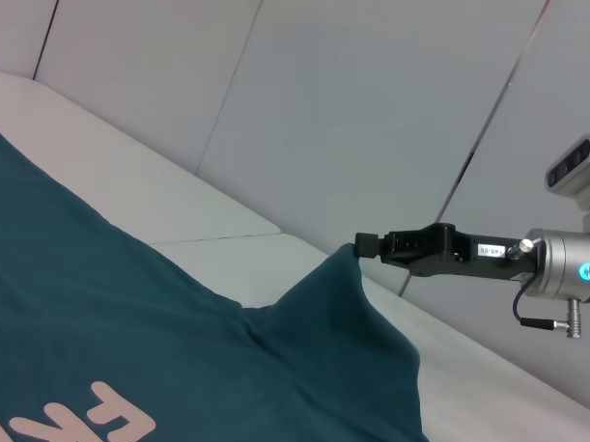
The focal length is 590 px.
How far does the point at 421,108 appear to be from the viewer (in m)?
0.798

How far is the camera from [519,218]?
75.0 cm

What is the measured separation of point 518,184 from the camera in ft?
2.459

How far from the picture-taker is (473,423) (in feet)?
1.730

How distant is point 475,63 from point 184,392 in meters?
0.586

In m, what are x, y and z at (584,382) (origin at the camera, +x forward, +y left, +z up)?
(0.721, -0.351, -0.196)

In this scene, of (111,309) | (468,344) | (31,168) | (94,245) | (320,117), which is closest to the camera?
(111,309)

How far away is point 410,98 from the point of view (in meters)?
0.804

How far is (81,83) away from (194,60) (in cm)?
24.0

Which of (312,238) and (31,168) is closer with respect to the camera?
(31,168)

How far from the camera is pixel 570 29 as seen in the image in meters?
0.720

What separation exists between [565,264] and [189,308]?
30.7 centimetres

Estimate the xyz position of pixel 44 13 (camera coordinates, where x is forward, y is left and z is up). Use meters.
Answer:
(1.045, 0.440, 0.367)

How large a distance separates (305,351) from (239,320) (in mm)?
64

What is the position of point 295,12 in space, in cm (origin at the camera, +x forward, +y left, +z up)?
(87.5, 0.0, 30.8)

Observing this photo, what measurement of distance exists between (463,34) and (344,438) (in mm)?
569

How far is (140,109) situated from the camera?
1004mm

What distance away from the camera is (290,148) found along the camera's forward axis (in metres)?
0.886

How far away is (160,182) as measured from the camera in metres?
0.826

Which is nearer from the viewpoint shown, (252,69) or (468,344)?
(468,344)

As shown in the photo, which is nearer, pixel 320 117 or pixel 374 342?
pixel 374 342

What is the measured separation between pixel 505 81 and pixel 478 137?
0.075 meters

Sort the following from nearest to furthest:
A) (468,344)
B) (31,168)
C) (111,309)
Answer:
(111,309) < (31,168) < (468,344)
